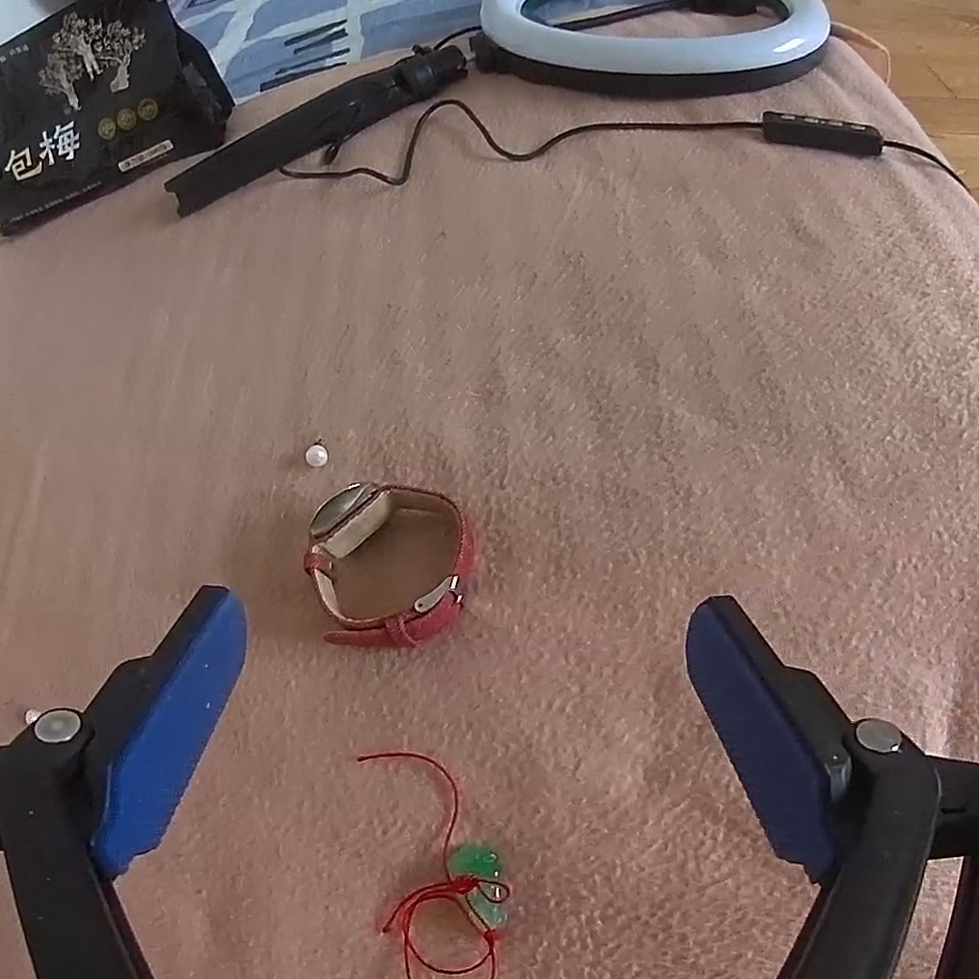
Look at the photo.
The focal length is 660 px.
The red-strapped watch is approximately 5.9 centimetres in width.
The distance between the camera and the red-strapped watch comes out to 23.0 centimetres.
